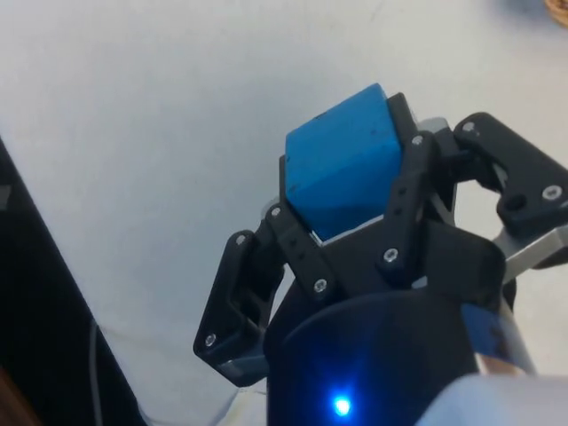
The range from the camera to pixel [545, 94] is 382 millimeters.
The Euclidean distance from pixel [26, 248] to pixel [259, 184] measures 255 millimeters.
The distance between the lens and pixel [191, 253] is 516 millimeters.
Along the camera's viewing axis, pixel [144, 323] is 590 millimeters out.
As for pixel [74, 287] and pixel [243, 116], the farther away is pixel [74, 287].
